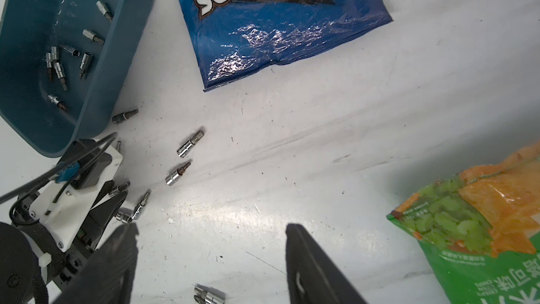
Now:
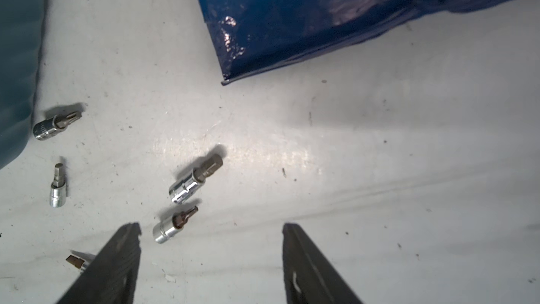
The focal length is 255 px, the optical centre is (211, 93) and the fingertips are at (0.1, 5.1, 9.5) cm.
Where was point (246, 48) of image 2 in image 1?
[212, 77]
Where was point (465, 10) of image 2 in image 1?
[283, 64]
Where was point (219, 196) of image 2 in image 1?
[202, 156]
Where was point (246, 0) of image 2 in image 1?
[212, 59]
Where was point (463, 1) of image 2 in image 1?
[283, 61]
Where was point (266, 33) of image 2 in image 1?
[219, 72]
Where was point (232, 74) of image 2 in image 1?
[207, 88]
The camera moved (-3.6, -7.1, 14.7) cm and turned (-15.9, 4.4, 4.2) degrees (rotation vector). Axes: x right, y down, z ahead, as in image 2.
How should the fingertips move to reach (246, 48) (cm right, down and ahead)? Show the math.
In image 1: (212, 77)
Lens distortion: small
With the camera's turn undone = (212, 77) rotated by (15.9, -4.4, -4.2) degrees = (188, 3)
Shift in x = 188 - 246 = -58 px
Pixels from centre = 188 - 211 = -23 px
Depth = (focal length * move right - pixels from centre * move ahead) / shift = (255 * (-3.6) - (-23) * 14.7) / (-58) = (-918 - (-338.1)) / (-58) = -579.9 / (-58) = 10.0 cm
Right of the camera = (x - centre x) * depth / focal length = (246 - 211) * 10.0 / 255 = 1.4 cm
Down from the camera = (y - centre y) * depth / focal length = (48 - 93) * 10.0 / 255 = -1.8 cm
Offset = (right, down, depth) - fingertips = (1.4, -1.8, 10.0) - (0.1, 5.1, 9.5) = (1.3, -6.9, 0.5) cm
Would closing now pinch that exact spot? no
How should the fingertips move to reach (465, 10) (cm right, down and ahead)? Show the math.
In image 1: (283, 64)
Lens distortion: small
With the camera's turn undone = (283, 64) rotated by (15.9, -4.4, -4.2) degrees = (262, -16)
Shift in x = 262 - 465 = -203 px
Pixels from centre = 262 - 211 = 51 px
Depth = (focal length * move right - pixels from centre * move ahead) / shift = (255 * (-3.6) - 51 * 14.7) / (-203) = (-918 - 749.7) / (-203) = -1667.7 / (-203) = 8.2 cm
Right of the camera ≈ 8.2 cm
Down from the camera ≈ -2.5 cm
Offset = (right, down, depth) - fingertips = (8.2, -2.5, 8.2) - (0.1, 5.1, 9.5) = (8.1, -7.6, -1.3) cm
Would closing now pinch that exact spot? no
